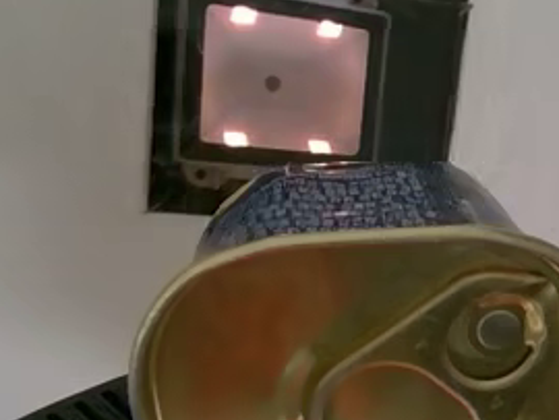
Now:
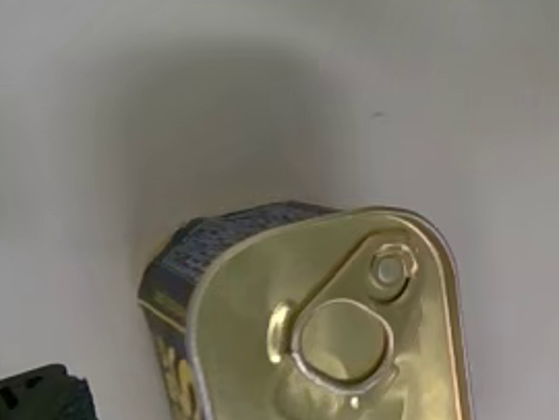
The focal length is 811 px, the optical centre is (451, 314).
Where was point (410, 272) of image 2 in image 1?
moved
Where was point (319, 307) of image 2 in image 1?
moved
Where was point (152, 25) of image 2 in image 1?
out of view
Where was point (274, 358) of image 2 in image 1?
moved
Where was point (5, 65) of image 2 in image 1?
out of view
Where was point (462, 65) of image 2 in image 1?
out of view
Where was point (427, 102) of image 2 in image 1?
out of view
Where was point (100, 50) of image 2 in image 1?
out of view
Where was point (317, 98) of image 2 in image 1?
out of view
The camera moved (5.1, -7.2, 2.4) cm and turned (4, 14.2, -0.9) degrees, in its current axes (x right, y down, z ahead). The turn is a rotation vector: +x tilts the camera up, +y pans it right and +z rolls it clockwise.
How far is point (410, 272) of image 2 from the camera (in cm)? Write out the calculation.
Match in image 1: it moved, so can't triangulate
Estimated depth ≈ 16.1 cm
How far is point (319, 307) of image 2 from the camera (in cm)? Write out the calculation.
Match in image 1: it moved, so can't triangulate
Estimated depth ≈ 15.1 cm
